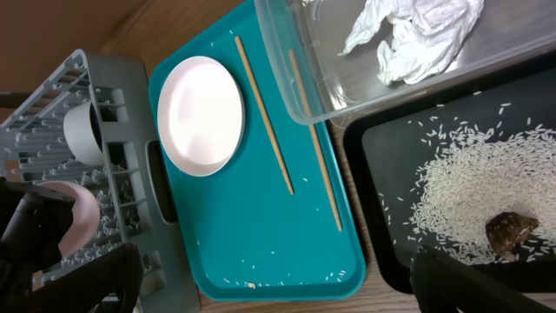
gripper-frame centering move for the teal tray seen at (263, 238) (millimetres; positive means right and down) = [-19, 214]
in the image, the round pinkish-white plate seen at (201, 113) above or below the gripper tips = above
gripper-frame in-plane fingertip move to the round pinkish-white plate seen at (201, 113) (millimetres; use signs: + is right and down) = [-123, 58]
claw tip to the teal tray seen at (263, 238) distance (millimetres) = 334
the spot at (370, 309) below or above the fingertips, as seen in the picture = below
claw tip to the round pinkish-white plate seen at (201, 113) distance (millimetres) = 399
